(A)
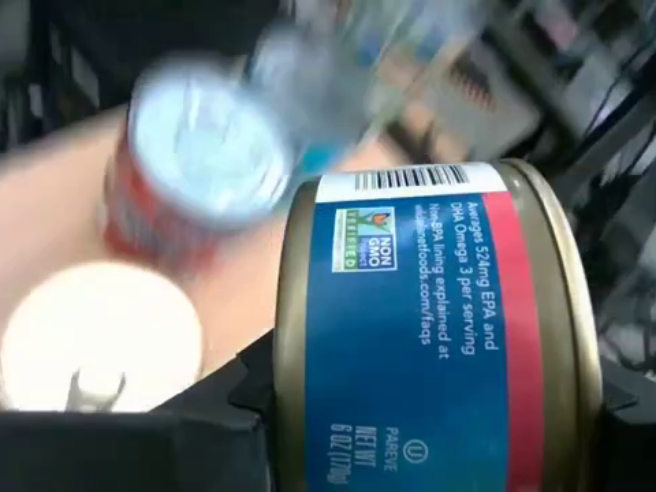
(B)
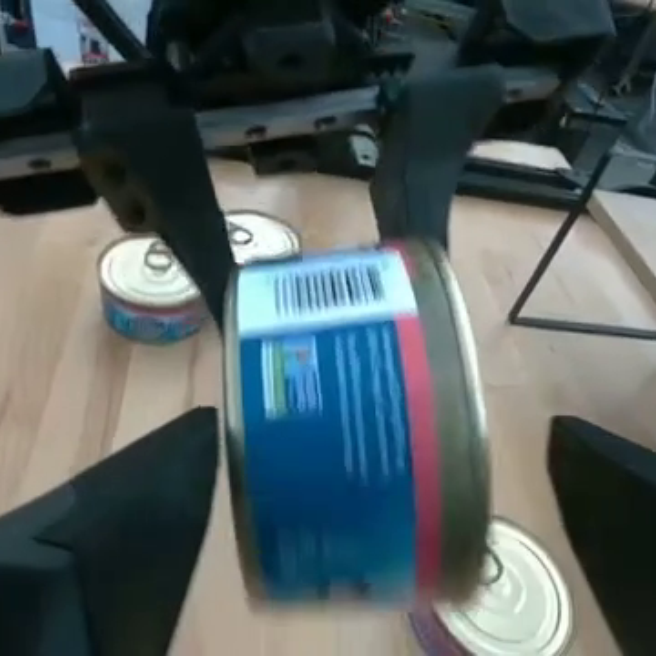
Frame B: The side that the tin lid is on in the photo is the left.
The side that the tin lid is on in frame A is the left.
